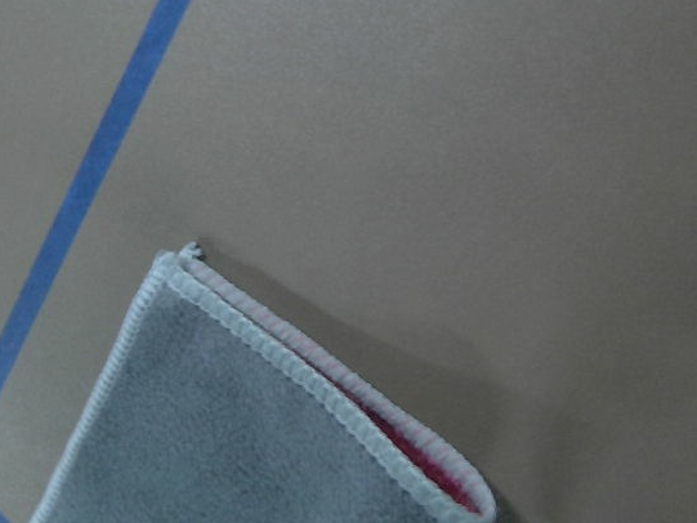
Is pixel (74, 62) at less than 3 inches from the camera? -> No.
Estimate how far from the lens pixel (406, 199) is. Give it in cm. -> 16.2 centimeters, roughly.
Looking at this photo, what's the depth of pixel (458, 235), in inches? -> Estimated at 6.2 inches.
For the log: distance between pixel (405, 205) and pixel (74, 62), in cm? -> About 12.1 centimeters apart.
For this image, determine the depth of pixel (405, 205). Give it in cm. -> It's roughly 16.3 centimeters from the lens.
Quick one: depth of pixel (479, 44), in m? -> Depth: 0.152 meters.
